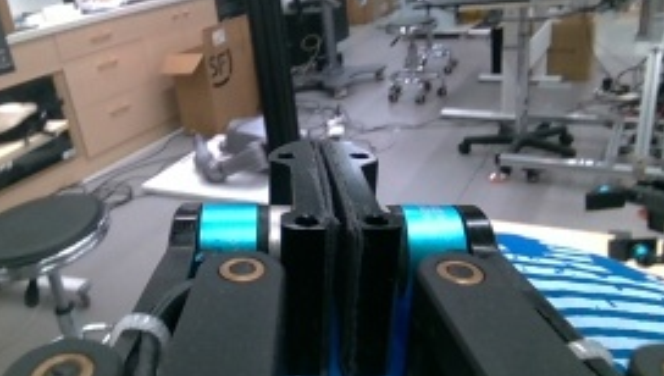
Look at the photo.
the spot at pixel (25, 177) compared to the spot at pixel (301, 152), nearer:
the spot at pixel (301, 152)
farther object (the spot at pixel (118, 23) | the spot at pixel (521, 323)):
the spot at pixel (118, 23)
the spot at pixel (621, 223) behind the spot at pixel (245, 286) (depth):
192 cm
the spot at pixel (382, 179) distance from lens:
252 cm
